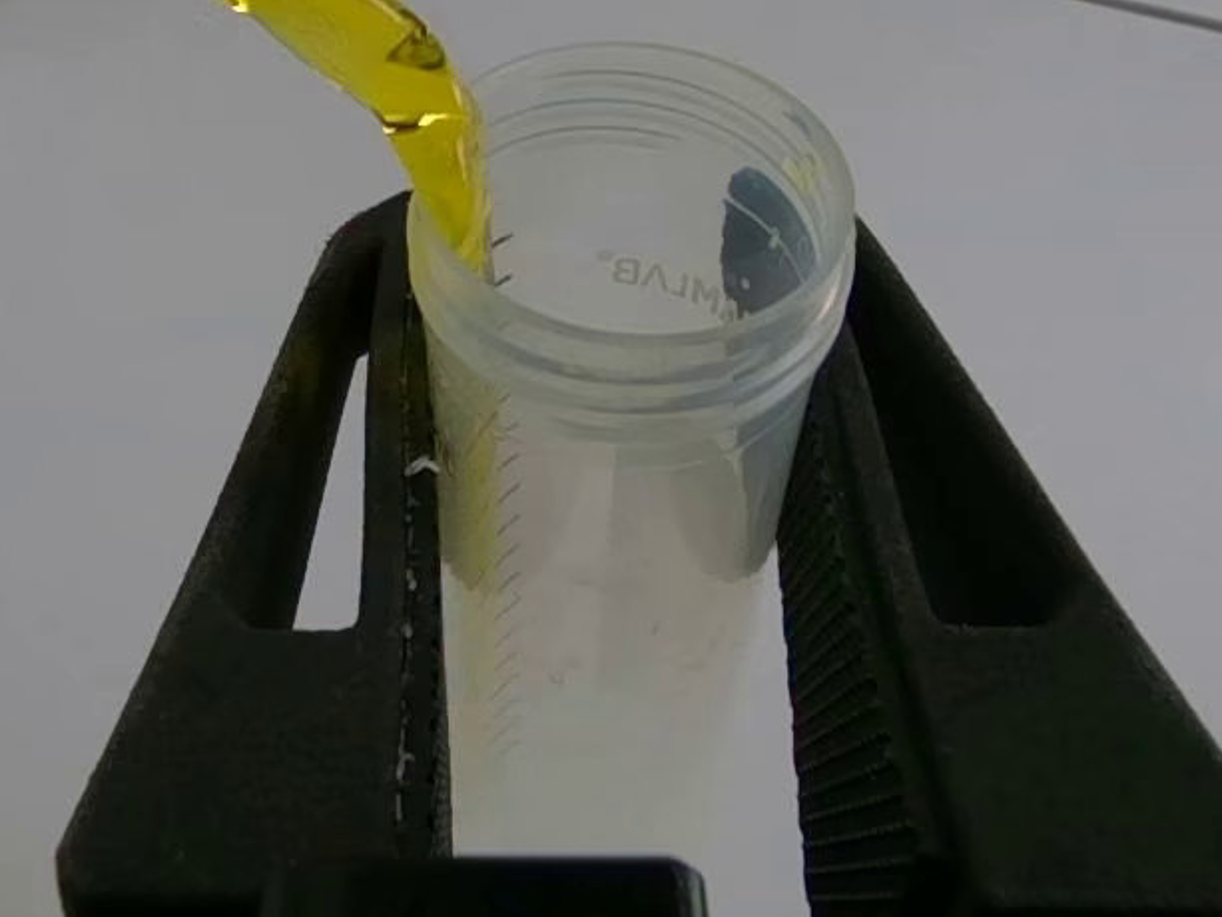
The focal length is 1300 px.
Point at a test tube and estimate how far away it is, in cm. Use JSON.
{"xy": [632, 182], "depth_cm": 16.3}
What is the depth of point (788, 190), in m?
0.150
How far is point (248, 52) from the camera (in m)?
0.368
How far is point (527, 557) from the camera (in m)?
0.143
